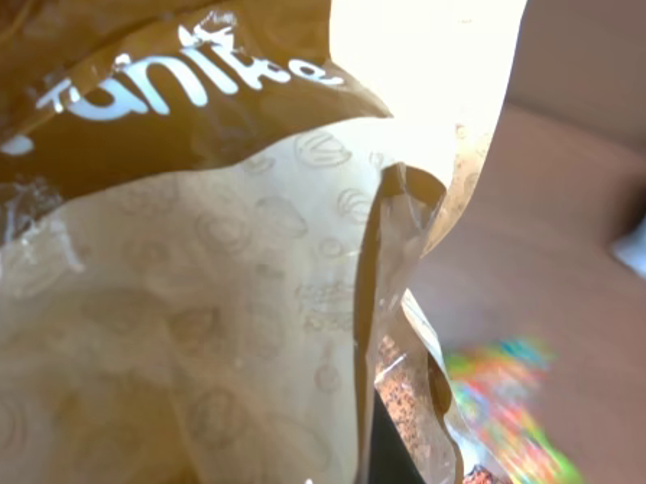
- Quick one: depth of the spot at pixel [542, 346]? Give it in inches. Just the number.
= 20.1
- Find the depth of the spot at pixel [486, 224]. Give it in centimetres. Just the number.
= 53.4
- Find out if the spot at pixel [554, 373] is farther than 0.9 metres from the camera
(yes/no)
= No
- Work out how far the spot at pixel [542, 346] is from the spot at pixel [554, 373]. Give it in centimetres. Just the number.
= 3.0
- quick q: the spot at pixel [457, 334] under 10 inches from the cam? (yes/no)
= No
